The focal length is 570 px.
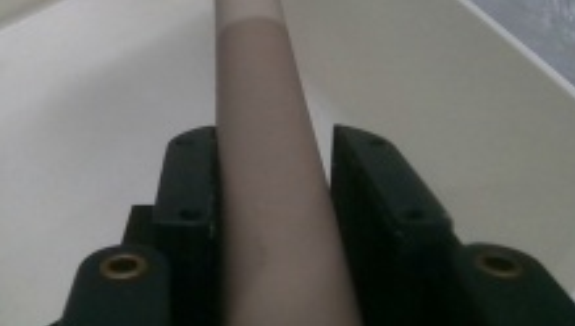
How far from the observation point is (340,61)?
0.262 metres

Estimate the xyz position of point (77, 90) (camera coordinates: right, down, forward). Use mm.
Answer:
(-105, -36, 274)

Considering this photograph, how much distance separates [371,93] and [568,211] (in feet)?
0.307

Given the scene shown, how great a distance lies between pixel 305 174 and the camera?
91mm

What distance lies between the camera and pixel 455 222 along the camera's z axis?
0.252m

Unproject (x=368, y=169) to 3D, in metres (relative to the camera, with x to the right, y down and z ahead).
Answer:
(0.012, 0.001, 0.089)

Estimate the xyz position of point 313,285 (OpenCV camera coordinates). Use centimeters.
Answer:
(0.3, 1.6, 7.7)

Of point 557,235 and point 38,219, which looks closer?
point 557,235

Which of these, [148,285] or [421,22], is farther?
[421,22]

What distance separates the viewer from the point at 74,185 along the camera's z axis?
0.817 ft

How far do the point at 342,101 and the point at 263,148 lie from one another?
18.7cm

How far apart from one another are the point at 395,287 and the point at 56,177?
8.33 inches

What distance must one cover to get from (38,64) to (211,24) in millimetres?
94

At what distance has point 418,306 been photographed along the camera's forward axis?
7.6cm

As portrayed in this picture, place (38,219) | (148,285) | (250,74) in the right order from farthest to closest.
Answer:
(38,219), (250,74), (148,285)

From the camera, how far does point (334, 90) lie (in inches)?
10.85

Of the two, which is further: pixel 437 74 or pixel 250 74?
pixel 437 74

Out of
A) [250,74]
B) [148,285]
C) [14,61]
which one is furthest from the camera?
[14,61]

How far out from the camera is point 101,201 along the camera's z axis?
247mm

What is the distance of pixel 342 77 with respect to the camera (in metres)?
0.266

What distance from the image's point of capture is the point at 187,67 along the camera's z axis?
0.947 feet

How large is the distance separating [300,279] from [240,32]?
6.2 centimetres

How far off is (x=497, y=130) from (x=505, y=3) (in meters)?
0.155
